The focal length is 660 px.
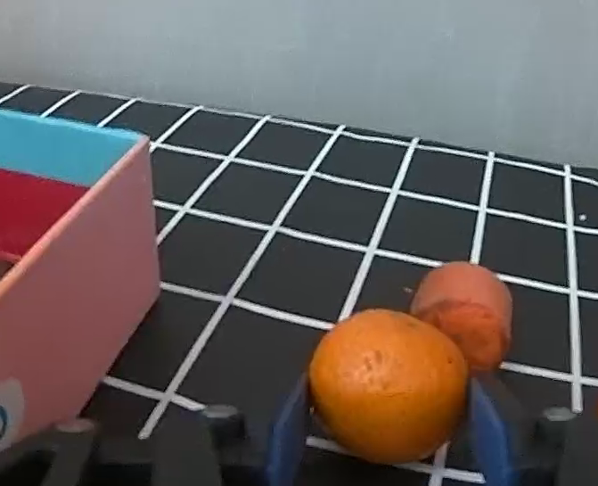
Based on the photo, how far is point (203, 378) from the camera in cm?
19.4

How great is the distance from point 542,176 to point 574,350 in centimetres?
12.5

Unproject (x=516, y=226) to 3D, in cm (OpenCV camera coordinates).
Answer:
(9.1, -0.7, 26.9)

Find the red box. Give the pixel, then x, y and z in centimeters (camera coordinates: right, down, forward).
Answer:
(86, 300), at (-5.7, 1.5, 17.2)

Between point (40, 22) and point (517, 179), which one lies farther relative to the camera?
point (40, 22)

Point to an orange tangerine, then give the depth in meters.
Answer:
[389, 383], 0.129 meters

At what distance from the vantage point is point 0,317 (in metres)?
0.131

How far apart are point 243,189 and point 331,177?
4.0 centimetres

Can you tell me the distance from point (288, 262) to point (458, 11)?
176 mm

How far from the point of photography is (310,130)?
1.109 feet

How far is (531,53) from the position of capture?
1.073ft

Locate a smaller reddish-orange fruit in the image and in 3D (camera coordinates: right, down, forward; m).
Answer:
(465,314), at (0.046, 0.020, 0.182)

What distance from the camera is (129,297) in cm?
19.9

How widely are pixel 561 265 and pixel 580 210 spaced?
0.049 m

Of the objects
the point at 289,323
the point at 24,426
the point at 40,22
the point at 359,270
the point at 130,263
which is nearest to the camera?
the point at 24,426

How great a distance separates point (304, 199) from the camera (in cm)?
28.1

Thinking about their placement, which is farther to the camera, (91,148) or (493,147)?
(493,147)

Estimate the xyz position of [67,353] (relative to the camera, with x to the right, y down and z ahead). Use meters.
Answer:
(-0.061, 0.028, 0.164)

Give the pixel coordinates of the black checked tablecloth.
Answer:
(585,229)

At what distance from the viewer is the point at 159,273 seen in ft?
0.772

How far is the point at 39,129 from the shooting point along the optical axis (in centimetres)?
20.2
